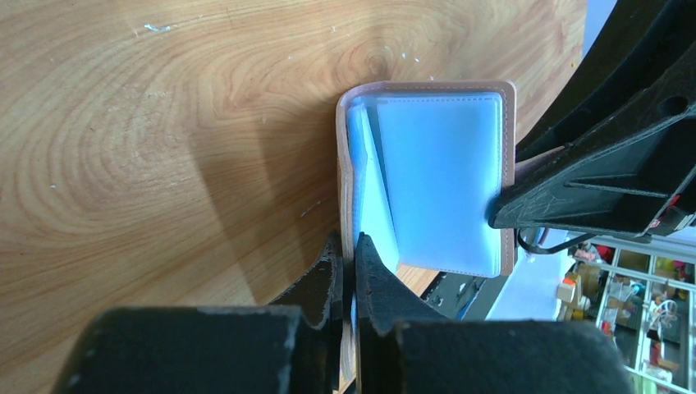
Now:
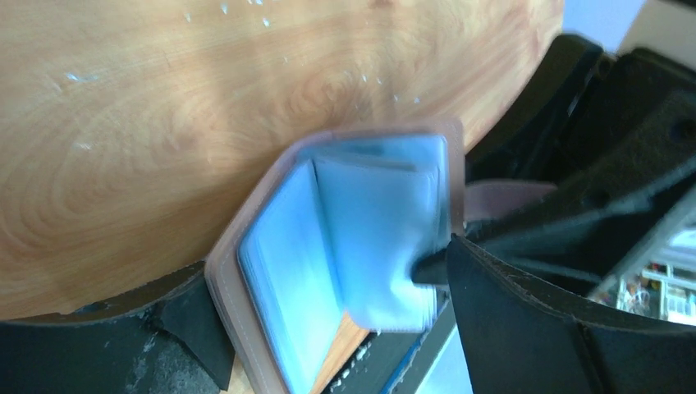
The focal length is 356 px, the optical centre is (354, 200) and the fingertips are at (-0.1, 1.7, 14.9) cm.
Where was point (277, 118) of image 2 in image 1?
[325, 86]
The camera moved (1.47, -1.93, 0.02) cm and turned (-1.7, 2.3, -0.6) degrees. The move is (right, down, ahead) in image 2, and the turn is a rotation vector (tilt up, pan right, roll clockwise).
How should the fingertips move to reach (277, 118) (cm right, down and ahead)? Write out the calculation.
Same point in image 1: (325, 86)
Lens distortion: small
With the camera's turn undone = (325, 86) rotated by (1.7, -2.3, 0.6) degrees = (311, 73)
Shift in y = 73 - 118 = -45 px
Pixels from centre = 73 - 200 = -127 px
Depth = (focal length * move down - pixels from centre * move ahead) / shift = (356 * (-1.93) - (-127) * 0.02) / (-45) = (-687.08 - (-2.54)) / (-45) = -684.54 / (-45) = 15.2 cm
Right of the camera = (x - centre x) * depth / focal length = (277 - 354) * 15.2 / 356 = -3.3 cm
Down from the camera = (y - centre y) * depth / focal length = (118 - 200) * 15.2 / 356 = -3.5 cm
From the fingertips = (right, down, depth) - fingertips = (-3.3, -3.5, 15.2) - (-0.1, 1.7, 14.9) = (-3.2, -5.2, 0.3) cm
Would closing now pinch that exact spot? no
